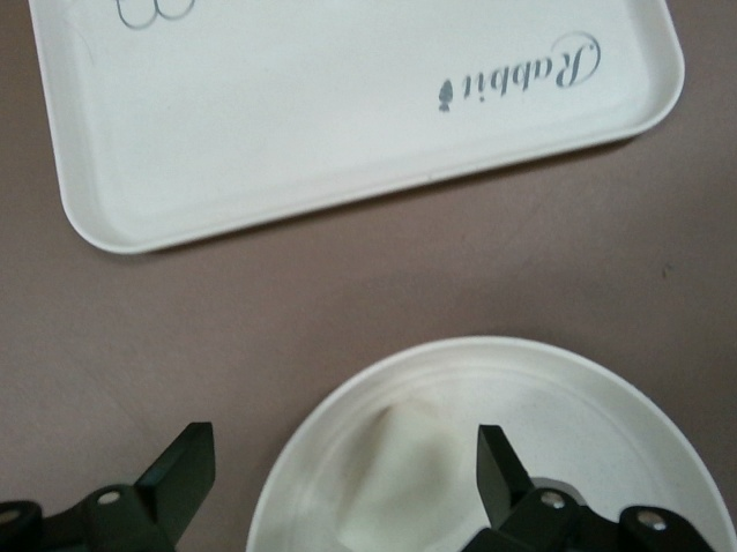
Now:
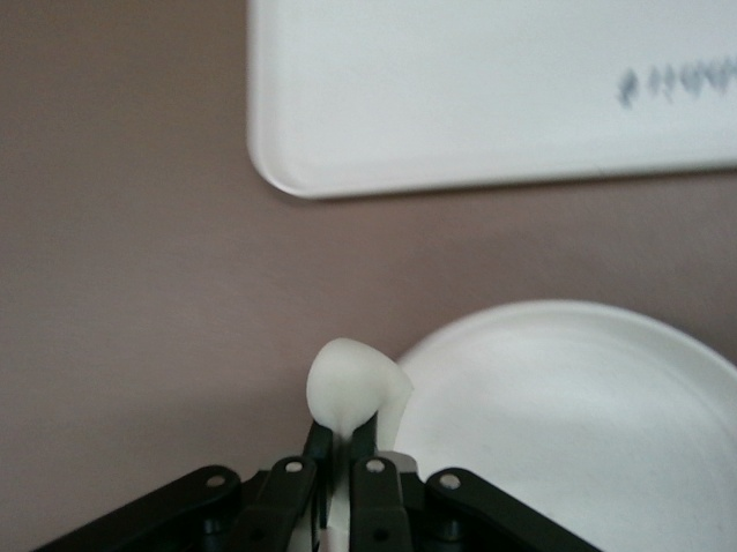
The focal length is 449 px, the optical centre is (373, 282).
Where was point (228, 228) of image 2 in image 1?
[53, 301]
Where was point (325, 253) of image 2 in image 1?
[170, 310]
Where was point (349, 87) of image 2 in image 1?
[166, 127]
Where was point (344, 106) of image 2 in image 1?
[165, 148]
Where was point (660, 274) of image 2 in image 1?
[508, 270]
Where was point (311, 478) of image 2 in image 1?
on the gripper
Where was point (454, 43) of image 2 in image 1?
[271, 69]
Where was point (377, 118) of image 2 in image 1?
[202, 156]
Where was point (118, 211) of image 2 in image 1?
out of view
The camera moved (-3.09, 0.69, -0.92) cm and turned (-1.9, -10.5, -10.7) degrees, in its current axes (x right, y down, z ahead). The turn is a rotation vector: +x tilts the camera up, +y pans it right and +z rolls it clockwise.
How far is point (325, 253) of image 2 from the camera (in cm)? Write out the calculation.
Match in image 1: (170, 310)
Lens distortion: small
Corrected for the turn = (170, 310) rotated by (1.9, 10.5, 10.7) degrees = (262, 265)
Parallax in x = 262 - 325 = -63 px
Pixels from centre = 262 - 373 = -111 px
Depth = (focal length * move right - pixels from centre * move ahead) / parallax = (449 * (-3.09) - (-111) * (-0.92)) / (-63) = (-1387.41 - 102.12) / (-63) = -1489.53 / (-63) = 23.6 cm
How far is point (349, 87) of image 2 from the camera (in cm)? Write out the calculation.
Match in image 1: (166, 127)
Lens distortion: small
Corrected for the turn = (166, 127) rotated by (1.9, 10.5, 10.7) degrees = (288, 93)
Parallax in x = 288 - 349 = -61 px
Pixels from centre = 288 - 373 = -85 px
Depth = (focal length * move right - pixels from centre * move ahead) / parallax = (449 * (-3.09) - (-85) * (-0.92)) / (-61) = (-1387.41 - 78.2) / (-61) = -1465.61 / (-61) = 24.0 cm
